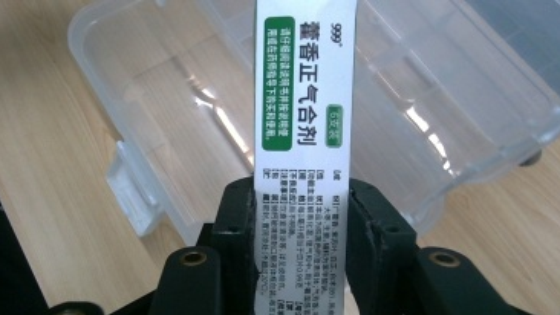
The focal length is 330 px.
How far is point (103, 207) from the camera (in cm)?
34.6
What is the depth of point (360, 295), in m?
0.086
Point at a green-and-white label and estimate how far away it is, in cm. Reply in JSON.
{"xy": [303, 28], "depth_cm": 9.3}
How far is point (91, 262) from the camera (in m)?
0.331
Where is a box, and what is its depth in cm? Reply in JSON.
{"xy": [475, 66], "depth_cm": 40.1}
